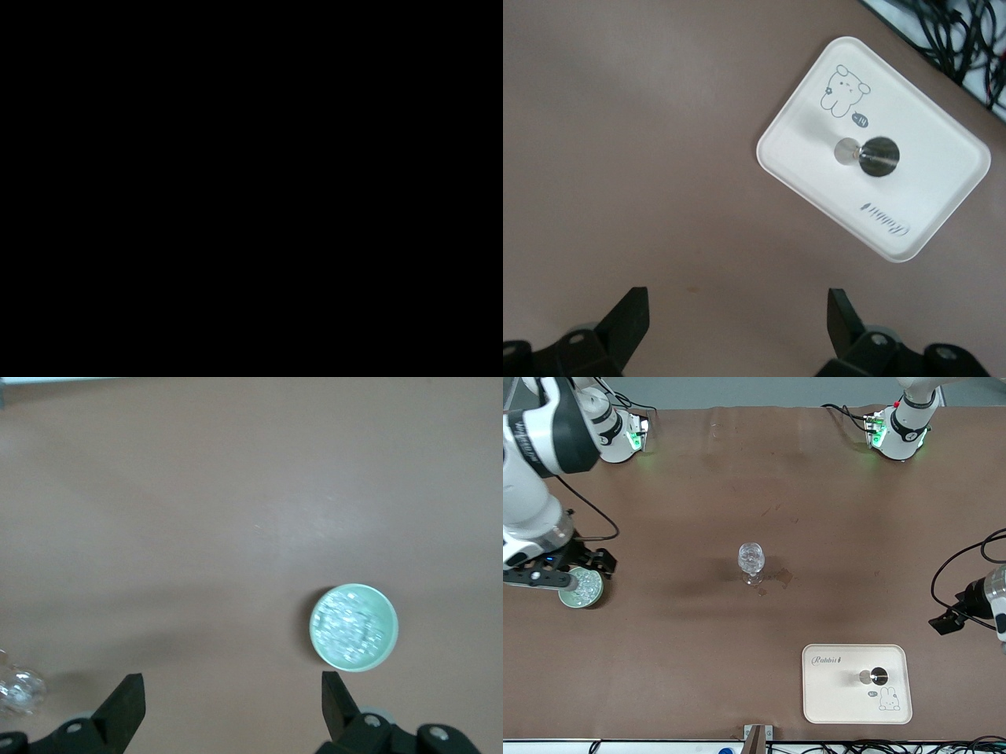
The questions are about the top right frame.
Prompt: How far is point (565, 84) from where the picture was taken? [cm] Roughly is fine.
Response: Approximately 43cm.

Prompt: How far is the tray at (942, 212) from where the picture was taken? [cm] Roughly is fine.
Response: Approximately 48cm.

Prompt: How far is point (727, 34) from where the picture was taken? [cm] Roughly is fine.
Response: Approximately 42cm.

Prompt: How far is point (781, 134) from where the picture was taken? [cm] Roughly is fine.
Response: Approximately 45cm.

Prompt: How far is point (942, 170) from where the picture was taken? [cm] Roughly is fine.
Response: Approximately 47cm.

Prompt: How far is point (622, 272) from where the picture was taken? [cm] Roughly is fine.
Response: Approximately 49cm.

